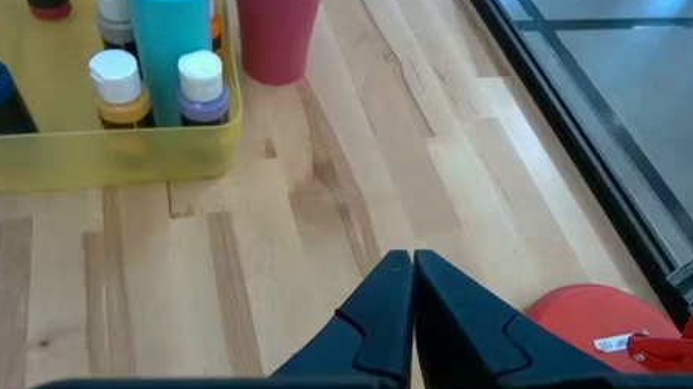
Guess how far the surface at (498, 310) is from the lens. A rough figure will do.
Roughly 3 inches from the viewpoint.
which is nearer, the surface at (107, 304) or the surface at (507, 337)
The surface at (507, 337) is the nearer one.
the surface at (568, 355) or the surface at (610, 0) nearer to camera
I'd say the surface at (568, 355).
What's the as-the-crow-flies distance from the surface at (154, 346) to the surface at (568, 355)? A rough figure will do.
Roughly 12 inches in a straight line.
Tell me the distance between the camera and the surface at (154, 346). A rough figure will do.
13 inches from the camera.
Along the viewing direction, how far away is the surface at (76, 293)? A rough figure will do.
Approximately 13 inches.
Compute the norm of the vector from the surface at (498, 310) to the surface at (610, 0). A rough figure will do.
Around 107 inches, point to point.
